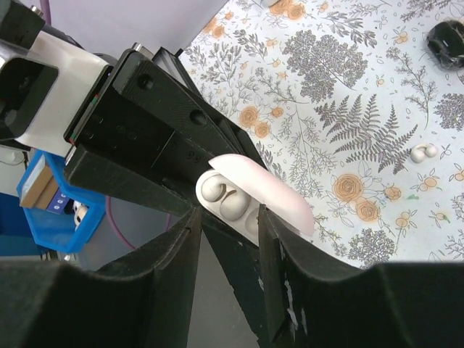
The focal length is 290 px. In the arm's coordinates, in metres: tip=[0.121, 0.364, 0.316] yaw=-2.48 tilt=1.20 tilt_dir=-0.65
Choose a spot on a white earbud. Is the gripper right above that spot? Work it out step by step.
White earbud: pixel (423, 150)
Going straight down, the gripper lands at: (238, 215)
Offset right in the picture ≈ 0.102 m
Offset up in the picture ≈ 0.106 m
Picture right, in the arm's axes = (cos(yaw), sin(yaw)) = (cos(-2.48), sin(-2.48)) = (-0.789, -0.614)
Picture up, in the arm's axes = (-sin(yaw), cos(yaw)) = (0.614, -0.789)
Move = offset right · picture right + offset up · picture up = 0.102 · (-0.789, -0.614) + 0.106 · (0.614, -0.789) = (-0.015, -0.146) m
Goal = tip + move = (0.121, 0.364) + (-0.015, -0.146) = (0.106, 0.218) m
Distance to move = √((-0.015)² + (-0.146)²) = 0.147 m
Lined up (within 0.02 m)? 0.147 ≥ 0.02, so no
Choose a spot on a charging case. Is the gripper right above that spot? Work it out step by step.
Charging case: pixel (268, 191)
Going straight down, the gripper lands at: (238, 215)
Offset right in the picture ≈ 0.023 m
Offset up in the picture ≈ 0.010 m
Picture right, in the arm's axes = (cos(yaw), sin(yaw)) = (cos(-2.48), sin(-2.48)) = (-0.789, -0.614)
Picture up, in the arm's axes = (-sin(yaw), cos(yaw)) = (0.614, -0.789)
Move = offset right · picture right + offset up · picture up = 0.023 · (-0.789, -0.614) + 0.010 · (0.614, -0.789) = (-0.012, -0.022) m
Goal = tip + move = (0.121, 0.364) + (-0.012, -0.022) = (0.109, 0.342) m
Distance to move = √((-0.012)² + (-0.022)²) = 0.025 m
Lined up (within 0.02 m)? 0.025 ≥ 0.02, so no
